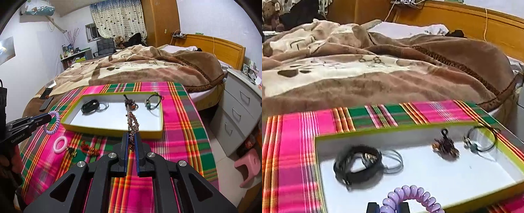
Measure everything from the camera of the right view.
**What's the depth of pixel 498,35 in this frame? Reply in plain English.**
It's 1.273 m away.

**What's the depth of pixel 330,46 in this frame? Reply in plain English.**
It's 1.067 m away.

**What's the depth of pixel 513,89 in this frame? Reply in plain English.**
It's 0.847 m away.

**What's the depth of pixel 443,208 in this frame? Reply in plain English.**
It's 0.192 m away.

